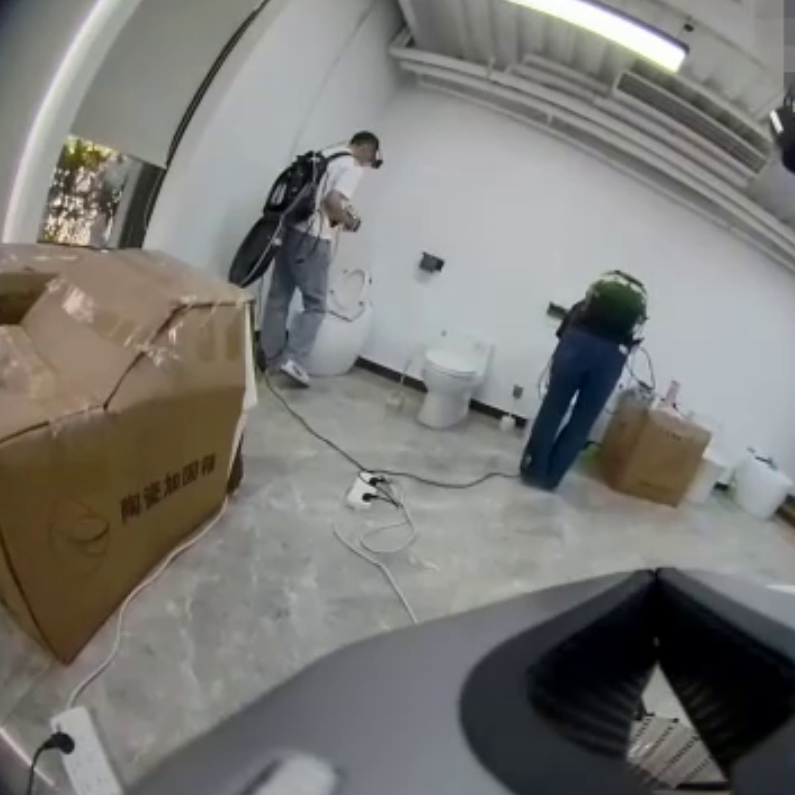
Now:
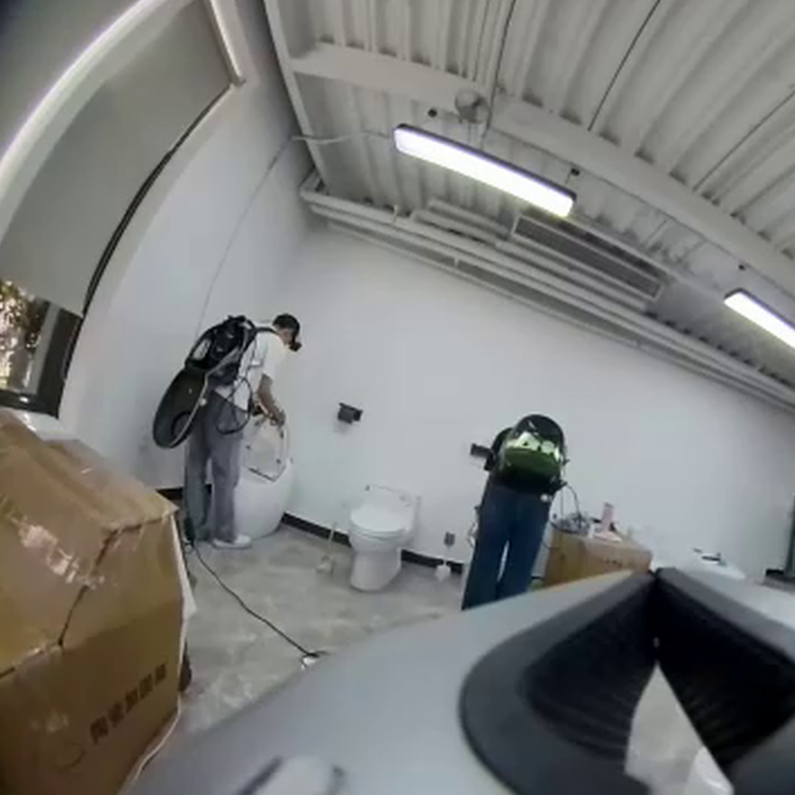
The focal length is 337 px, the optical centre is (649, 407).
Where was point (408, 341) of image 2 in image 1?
[495, 195]
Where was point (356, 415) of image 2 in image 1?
[438, 265]
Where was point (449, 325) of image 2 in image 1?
[537, 182]
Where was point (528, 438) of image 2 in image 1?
[615, 278]
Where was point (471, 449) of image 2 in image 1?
[548, 308]
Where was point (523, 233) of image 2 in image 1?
[625, 89]
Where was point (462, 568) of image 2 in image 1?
[526, 422]
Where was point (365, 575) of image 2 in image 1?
[434, 413]
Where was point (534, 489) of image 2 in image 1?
[613, 338]
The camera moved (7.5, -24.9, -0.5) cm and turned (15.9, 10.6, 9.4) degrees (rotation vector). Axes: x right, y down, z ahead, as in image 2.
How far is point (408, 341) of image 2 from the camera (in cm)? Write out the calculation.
Same point in image 1: (495, 195)
Lens distortion: too large to triangulate
Depth by eye ≈ 239.7 cm
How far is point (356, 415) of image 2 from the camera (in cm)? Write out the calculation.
Same point in image 1: (438, 265)
Lens distortion: too large to triangulate
Depth by eye ≈ 213.3 cm
